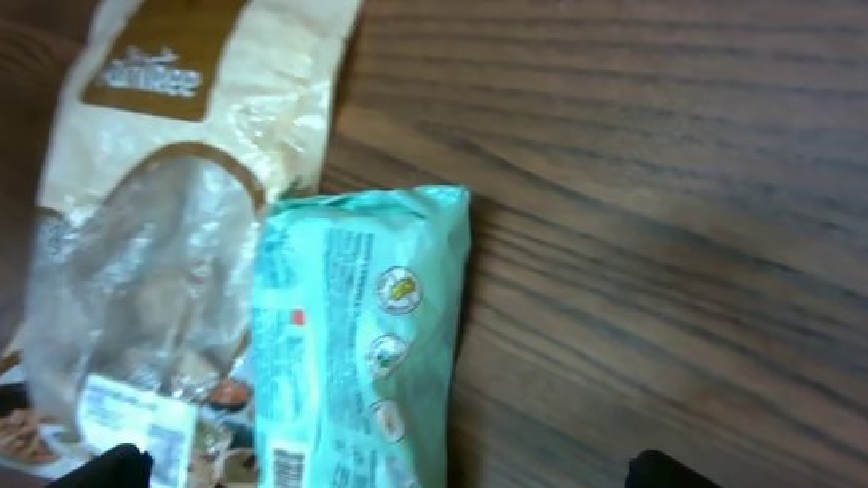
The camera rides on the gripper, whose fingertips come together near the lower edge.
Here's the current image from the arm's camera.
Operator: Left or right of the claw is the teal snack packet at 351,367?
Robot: left
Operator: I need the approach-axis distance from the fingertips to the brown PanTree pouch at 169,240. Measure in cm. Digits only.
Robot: 11.6
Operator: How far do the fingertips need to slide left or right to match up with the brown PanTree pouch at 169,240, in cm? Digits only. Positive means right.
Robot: -9.0
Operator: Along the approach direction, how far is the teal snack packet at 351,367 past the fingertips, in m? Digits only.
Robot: 0.053
